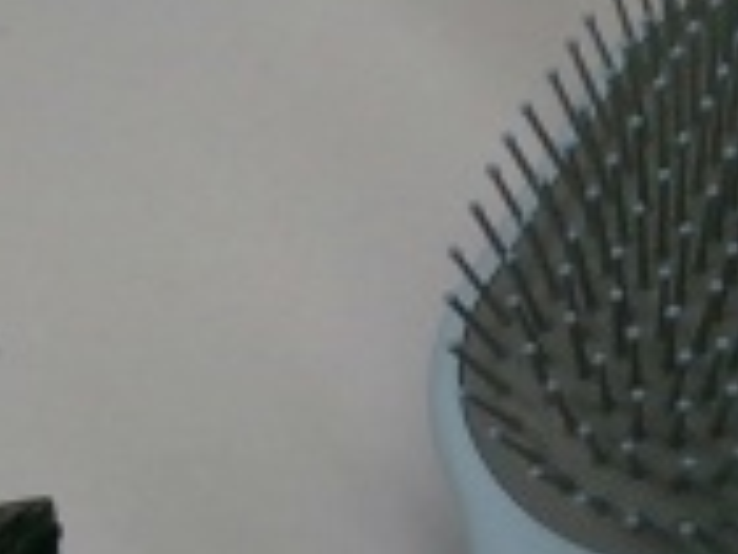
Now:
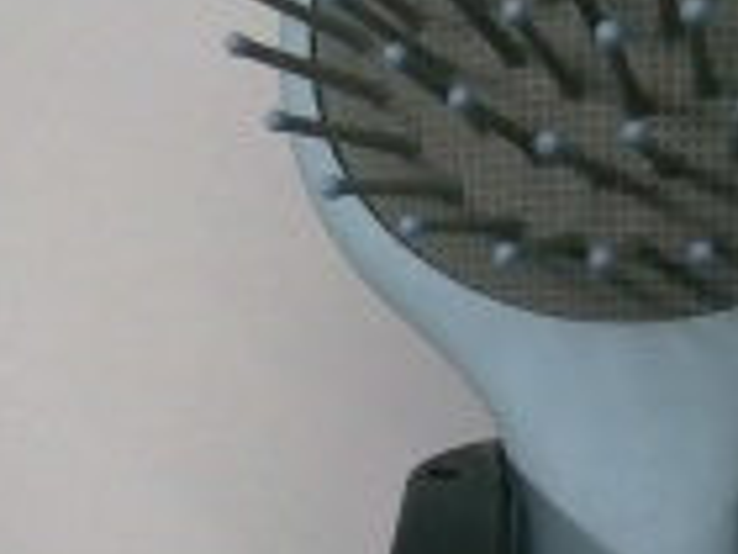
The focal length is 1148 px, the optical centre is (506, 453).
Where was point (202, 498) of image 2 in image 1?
[202, 496]
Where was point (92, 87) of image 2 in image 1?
[187, 75]
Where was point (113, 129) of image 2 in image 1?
[198, 118]
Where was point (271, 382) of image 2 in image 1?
[302, 393]
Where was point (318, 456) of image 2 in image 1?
[335, 477]
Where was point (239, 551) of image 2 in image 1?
out of view
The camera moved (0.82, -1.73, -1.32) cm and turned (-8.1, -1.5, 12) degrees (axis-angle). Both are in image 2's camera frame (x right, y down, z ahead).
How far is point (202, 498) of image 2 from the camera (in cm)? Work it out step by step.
Match in image 1: (202, 496)
Lens distortion: small
Corrected for the turn = (202, 496) rotated by (8.1, 1.5, -12) degrees = (232, 394)
Disparity in y = 394 − 498 = -104 px
Pixels from centre = 394 − 453 = -59 px
Depth = (focal length × move down − pixels from centre × move ahead) / disparity = (1148 × (-1.73) − (-59) × (-1.32)) / (-104) = (-1986.04 − 77.88) / (-104) = -2063.92 / (-104) = 19.8 cm
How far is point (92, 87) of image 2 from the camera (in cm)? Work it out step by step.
Match in image 1: (187, 75)
Lens distortion: small
Corrected for the turn = (187, 75) rotated by (8.1, 1.5, -12) degrees = (110, -33)
Disparity in y = -33 − 87 = -120 px
Pixels from centre = -33 − 453 = -486 px
Depth = (focal length × move down − pixels from centre × move ahead) / disparity = (1148 × (-1.73) − (-486) × (-1.32)) / (-120) = (-1986.04 − 641.52) / (-120) = -2627.56 / (-120) = 21.9 cm
